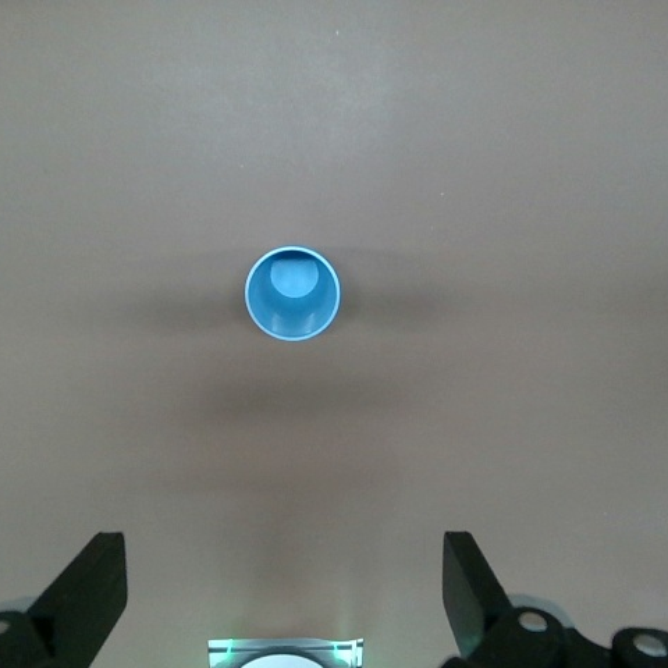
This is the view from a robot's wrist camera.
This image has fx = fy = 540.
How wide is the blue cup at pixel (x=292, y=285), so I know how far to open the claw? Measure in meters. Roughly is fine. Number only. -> 0.09
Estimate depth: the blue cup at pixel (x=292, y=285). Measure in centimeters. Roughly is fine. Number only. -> 54
